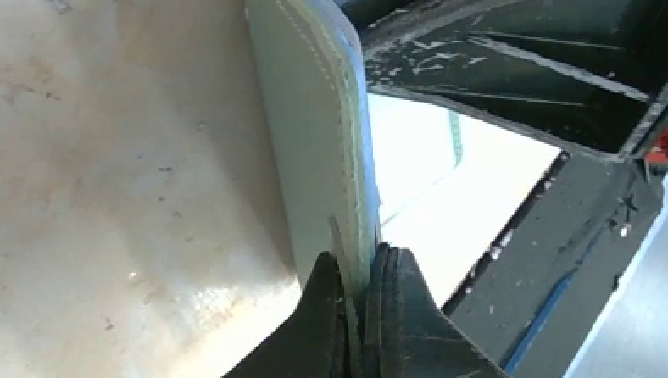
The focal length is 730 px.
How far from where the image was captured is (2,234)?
15.4 cm

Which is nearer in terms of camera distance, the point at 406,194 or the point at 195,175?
the point at 195,175

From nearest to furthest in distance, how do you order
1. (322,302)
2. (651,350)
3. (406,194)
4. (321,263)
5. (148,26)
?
(322,302) < (321,263) < (148,26) < (406,194) < (651,350)

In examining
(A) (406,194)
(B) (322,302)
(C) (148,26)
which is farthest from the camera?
(A) (406,194)

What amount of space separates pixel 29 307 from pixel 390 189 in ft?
0.404

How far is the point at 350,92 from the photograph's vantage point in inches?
4.85

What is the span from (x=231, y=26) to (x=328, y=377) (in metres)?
0.117

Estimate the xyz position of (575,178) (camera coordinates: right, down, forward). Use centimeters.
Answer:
(11.8, -0.5, 35.0)

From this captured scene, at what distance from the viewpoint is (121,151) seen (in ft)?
0.555

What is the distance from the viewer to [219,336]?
0.206m

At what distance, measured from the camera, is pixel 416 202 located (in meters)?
0.260

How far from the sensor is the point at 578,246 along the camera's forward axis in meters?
0.368

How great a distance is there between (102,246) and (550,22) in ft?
0.386

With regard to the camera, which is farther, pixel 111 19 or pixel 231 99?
pixel 231 99

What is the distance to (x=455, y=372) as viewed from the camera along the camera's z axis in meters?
0.089

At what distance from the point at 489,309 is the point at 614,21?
0.172 meters

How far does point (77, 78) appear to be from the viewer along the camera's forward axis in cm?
15.7

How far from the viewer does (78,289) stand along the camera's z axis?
170mm

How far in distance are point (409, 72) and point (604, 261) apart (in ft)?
0.838

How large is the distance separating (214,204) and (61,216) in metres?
0.042

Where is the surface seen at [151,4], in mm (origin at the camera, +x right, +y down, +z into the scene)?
(-41, -42, 166)

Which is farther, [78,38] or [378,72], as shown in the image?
[378,72]

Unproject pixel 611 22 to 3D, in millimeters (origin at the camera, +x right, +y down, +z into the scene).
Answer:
(67, -40, 173)
